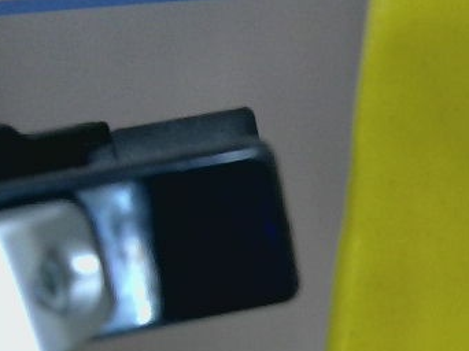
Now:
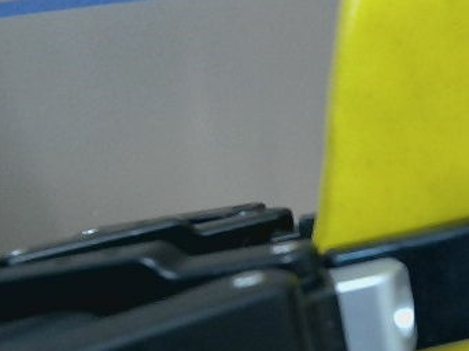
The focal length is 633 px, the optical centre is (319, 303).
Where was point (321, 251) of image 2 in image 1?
moved
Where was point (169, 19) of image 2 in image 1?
[189, 22]
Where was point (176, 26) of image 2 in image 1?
[195, 29]
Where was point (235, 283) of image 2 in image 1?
moved
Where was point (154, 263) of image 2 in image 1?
moved
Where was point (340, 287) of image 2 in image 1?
moved
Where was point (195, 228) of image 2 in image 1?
moved
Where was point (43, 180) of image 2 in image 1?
hidden
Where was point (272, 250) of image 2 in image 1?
moved
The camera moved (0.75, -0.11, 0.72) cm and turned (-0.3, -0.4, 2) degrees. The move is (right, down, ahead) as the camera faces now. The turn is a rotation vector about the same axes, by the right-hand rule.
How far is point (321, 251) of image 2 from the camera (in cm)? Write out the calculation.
In image 1: it moved, so can't triangulate
Estimated depth ≈ 12.2 cm
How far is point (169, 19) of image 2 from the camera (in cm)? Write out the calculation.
In image 1: (189, 22)
Lens distortion: small
With the camera's turn undone = (189, 22) rotated by (0.3, 0.4, -2) degrees = (184, 23)
Disparity in x = 184 − 169 = 15 px
Pixels from centre = 184 − 319 = -135 px
Depth = (focal length × move right − pixels from centre × move ahead) / disparity = (633 × 0.75 − (-135) × 0.72) / 15 = (474.75 − (-97.2)) / 15 = 571.95 / 15 = 38.1 cm
